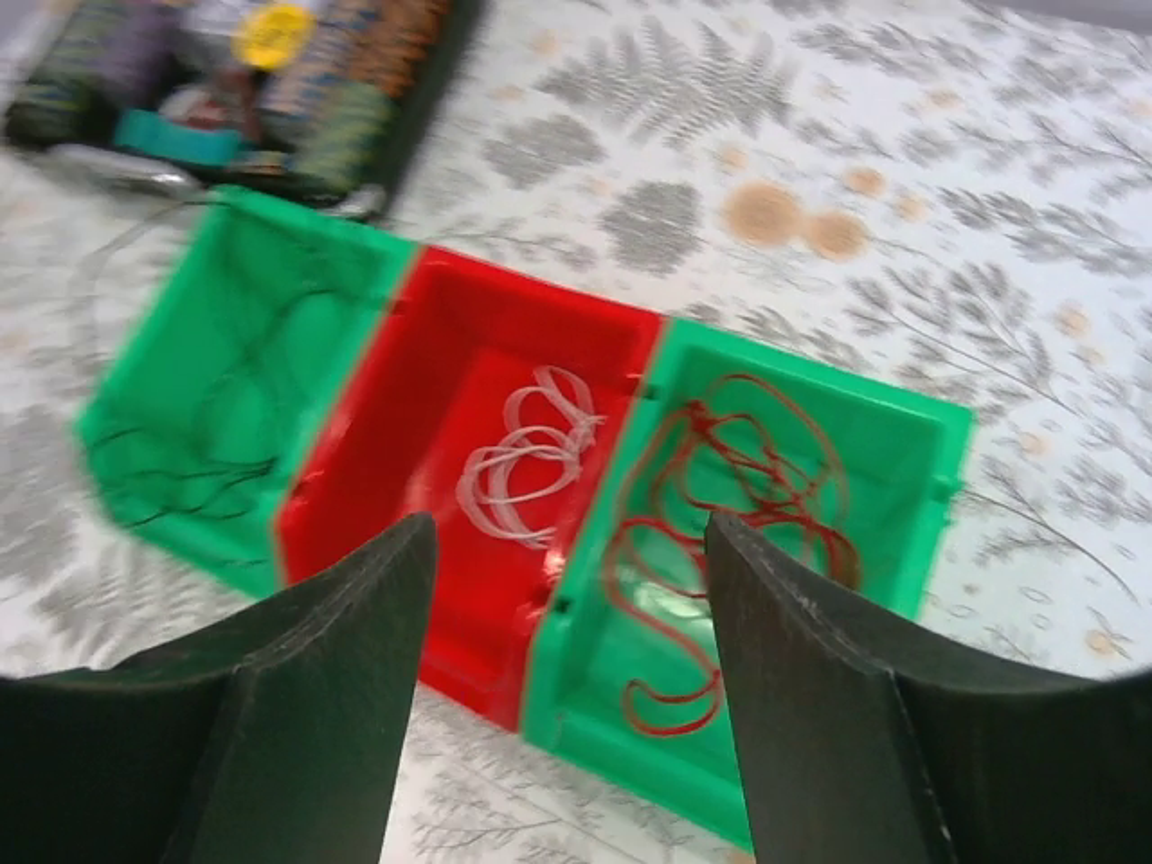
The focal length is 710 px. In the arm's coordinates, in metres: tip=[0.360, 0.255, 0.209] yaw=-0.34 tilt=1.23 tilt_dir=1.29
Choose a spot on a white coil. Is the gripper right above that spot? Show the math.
White coil: pixel (486, 499)
Where the gripper would land: (647, 624)
Gap right in the image: about -0.078 m
Gap up in the image: about 0.062 m
Image right, in the arm's axes = (cos(yaw), sin(yaw)) = (cos(-0.34), sin(-0.34)) = (0.943, -0.333)
Image up, in the arm's axes = (-sin(yaw), cos(yaw)) = (0.333, 0.943)
Move = gap right * image right + gap up * image up = -0.078 * (0.943, -0.333) + 0.062 * (0.333, 0.943) = (-0.053, 0.084) m
Goal = tip + move = (0.360, 0.255) + (-0.053, 0.084) = (0.307, 0.339) m
Distance to move = sqrt((-0.053)^2 + 0.084^2) = 0.099 m
Lined up (within 0.02 m)? 0.099 >= 0.02, so no
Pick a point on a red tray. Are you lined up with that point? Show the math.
Red tray: pixel (470, 328)
Where the gripper would land: (647, 624)
Gap right in the image: about -0.084 m
Gap up in the image: about 0.147 m
Image right, in the arm's axes = (cos(yaw), sin(yaw)) = (cos(-0.34), sin(-0.34)) = (0.943, -0.333)
Image up, in the arm's axes = (-sin(yaw), cos(yaw)) = (0.333, 0.943)
Move = gap right * image right + gap up * image up = -0.084 * (0.943, -0.333) + 0.147 * (0.333, 0.943) = (-0.030, 0.167) m
Goal = tip + move = (0.360, 0.255) + (-0.030, 0.167) = (0.330, 0.422) m
Distance to move = sqrt((-0.030)^2 + 0.167^2) = 0.170 m
Lined up (within 0.02 m)? 0.170 >= 0.02, so no
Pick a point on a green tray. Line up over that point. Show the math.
Green tray: pixel (202, 422)
Where the gripper would land: (647, 624)
Gap right in the image: about -0.234 m
Gap up in the image: about 0.106 m
Image right, in the arm's axes = (cos(yaw), sin(yaw)) = (cos(-0.34), sin(-0.34)) = (0.943, -0.333)
Image up, in the arm's axes = (-sin(yaw), cos(yaw)) = (0.333, 0.943)
Move = gap right * image right + gap up * image up = -0.234 * (0.943, -0.333) + 0.106 * (0.333, 0.943) = (-0.185, 0.178) m
Goal = tip + move = (0.360, 0.255) + (-0.185, 0.178) = (0.175, 0.433) m
Distance to move = sqrt((-0.185)^2 + 0.178^2) = 0.257 m
Lined up to begin with (within 0.02 m)? 0.257 >= 0.02, so no
